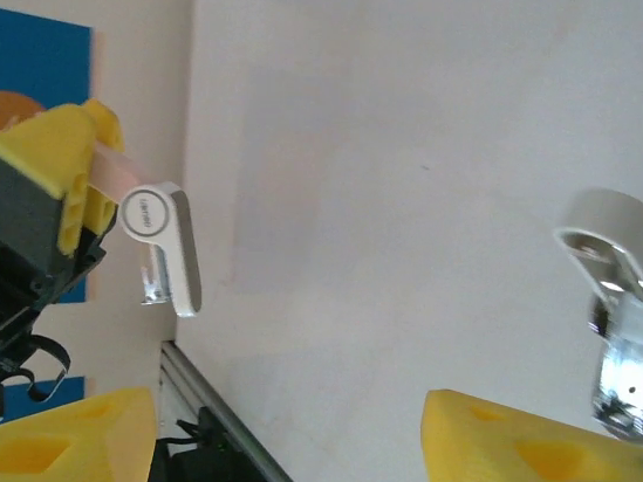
(1) How far is the metal underside at (155,280) laterally from where the fingertips are? Use millimetres.
Solution: left 64
(2) Tool tip moves 100 mm along its heading. Still short of the metal underside at (155,280) afterwards? Yes or no?
Solution: Yes
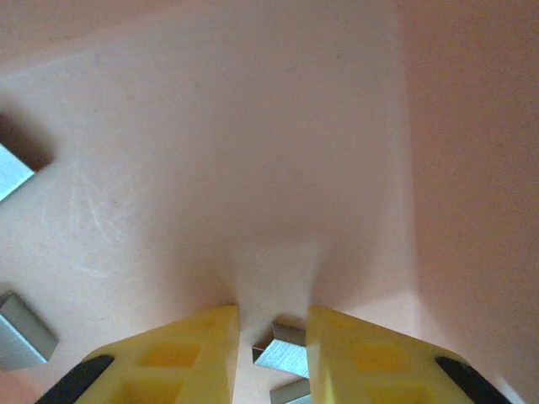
(3) How far is the staples at (282,358) laterally from where the fingertips are? Use millimetres.
Solution: right 3
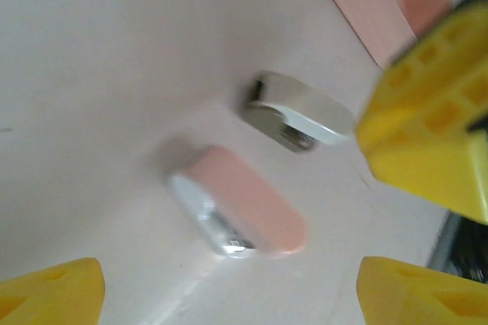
(4) How far is the stapler at (242,203) laterally from where the fingertips are? Use millimetres.
Solution: right 6
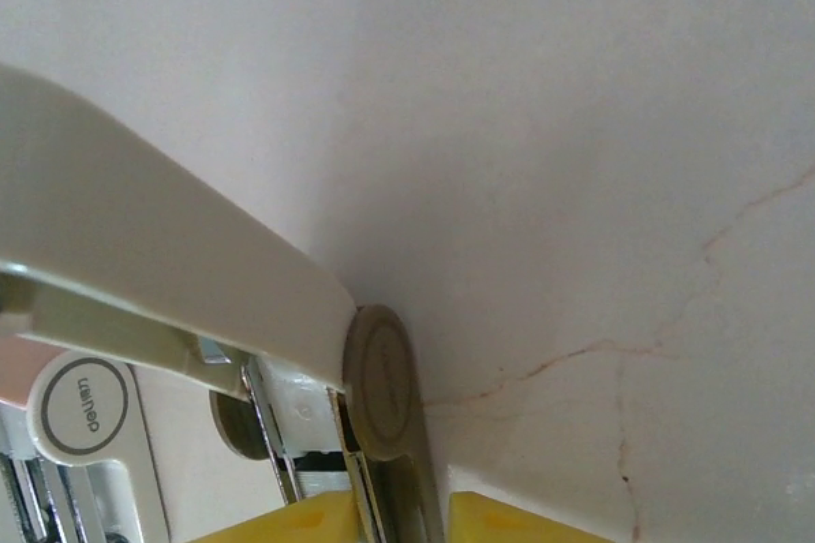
(5) How far is the white stapler at (141,277) laterally from where the fingertips are? Use millimetres.
Solution: left 23
